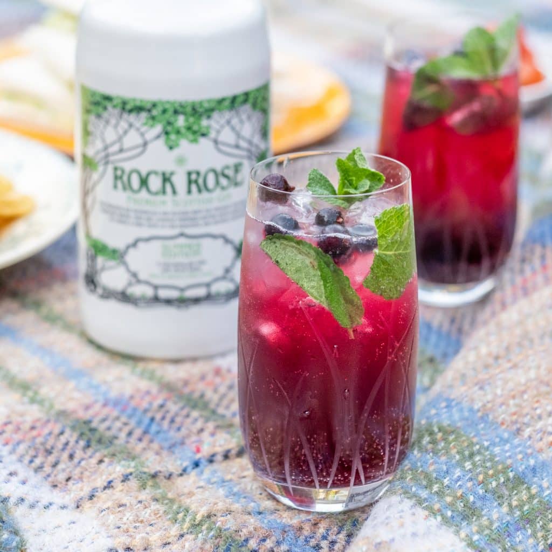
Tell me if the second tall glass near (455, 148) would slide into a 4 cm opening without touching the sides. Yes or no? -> No.
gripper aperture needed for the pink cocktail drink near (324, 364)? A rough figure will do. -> About 7 cm.
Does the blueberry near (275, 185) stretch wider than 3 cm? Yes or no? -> No.
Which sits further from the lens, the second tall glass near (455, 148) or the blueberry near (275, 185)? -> The second tall glass.
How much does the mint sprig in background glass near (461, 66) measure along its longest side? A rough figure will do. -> About 7 cm.
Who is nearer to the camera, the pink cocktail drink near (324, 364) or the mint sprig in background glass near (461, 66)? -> The pink cocktail drink.
